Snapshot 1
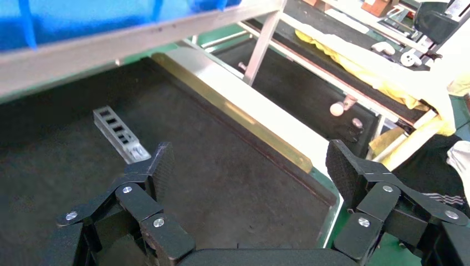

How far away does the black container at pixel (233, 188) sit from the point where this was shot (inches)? roughly 16 inches
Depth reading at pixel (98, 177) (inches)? roughly 13 inches
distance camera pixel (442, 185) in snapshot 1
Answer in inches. roughly 40 inches
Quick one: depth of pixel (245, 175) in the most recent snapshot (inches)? roughly 17 inches
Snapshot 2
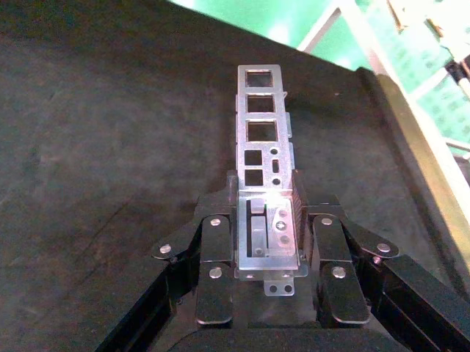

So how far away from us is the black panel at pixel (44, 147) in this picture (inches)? roughly 6 inches
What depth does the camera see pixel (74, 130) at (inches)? roughly 7 inches
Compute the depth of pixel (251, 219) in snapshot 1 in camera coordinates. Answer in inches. roughly 15 inches
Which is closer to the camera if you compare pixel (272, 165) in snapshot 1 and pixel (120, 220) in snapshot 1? pixel (120, 220) in snapshot 1
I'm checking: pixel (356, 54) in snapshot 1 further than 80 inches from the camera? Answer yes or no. no
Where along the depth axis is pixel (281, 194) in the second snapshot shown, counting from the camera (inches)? roughly 7 inches
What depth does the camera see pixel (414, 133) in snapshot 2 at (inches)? roughly 13 inches
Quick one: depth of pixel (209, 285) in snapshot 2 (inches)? roughly 4 inches
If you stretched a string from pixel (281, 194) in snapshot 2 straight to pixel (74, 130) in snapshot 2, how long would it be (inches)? roughly 4 inches
